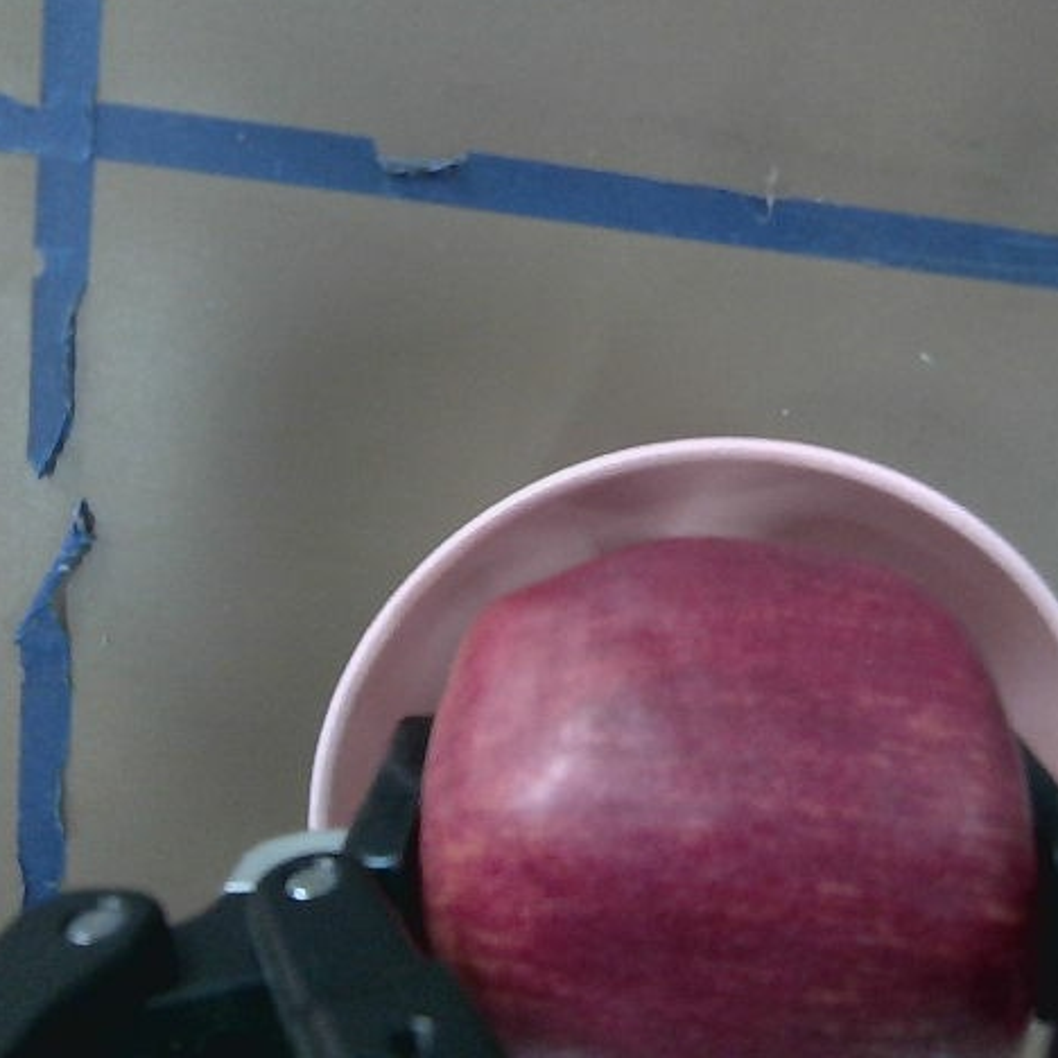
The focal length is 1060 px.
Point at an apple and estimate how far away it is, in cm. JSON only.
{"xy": [726, 808], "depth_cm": 11.3}
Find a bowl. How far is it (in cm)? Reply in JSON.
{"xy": [735, 487], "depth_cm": 17.5}
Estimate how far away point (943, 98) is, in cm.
18.8
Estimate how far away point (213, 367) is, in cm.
19.5
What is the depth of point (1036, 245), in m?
0.194
